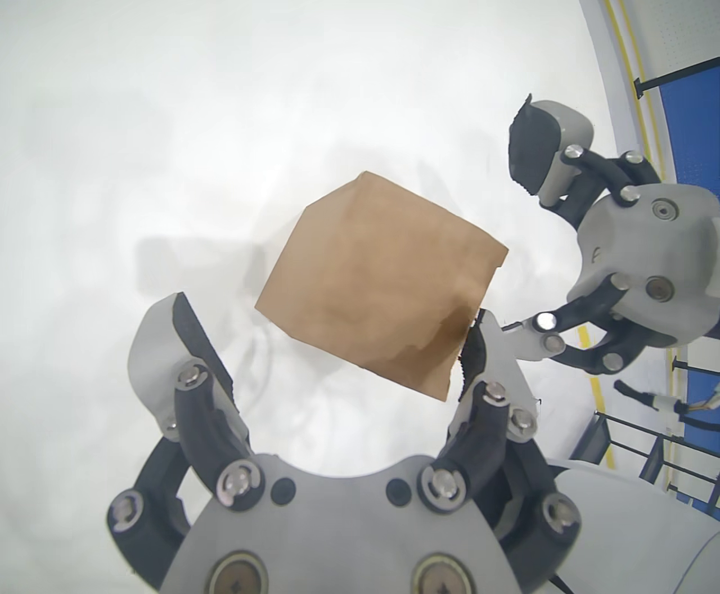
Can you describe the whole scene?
A plain brown, box-like object sits over a white surface, between the open fingers of a grey and black gripper at the bottom of the view. A second, similar gripper reaches in from the right. Yellow lines, blue panels and dark metal framing are visible along the right side.
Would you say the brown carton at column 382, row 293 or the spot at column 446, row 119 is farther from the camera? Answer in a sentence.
Of the two, the brown carton at column 382, row 293 and the spot at column 446, row 119, the farther is the spot at column 446, row 119.
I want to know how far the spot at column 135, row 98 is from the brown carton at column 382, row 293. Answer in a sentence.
The vector from the spot at column 135, row 98 to the brown carton at column 382, row 293 has a length of 166 millimetres.
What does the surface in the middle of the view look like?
Plain, smooth and white
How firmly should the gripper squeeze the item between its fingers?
Gently, to avoid crushing it
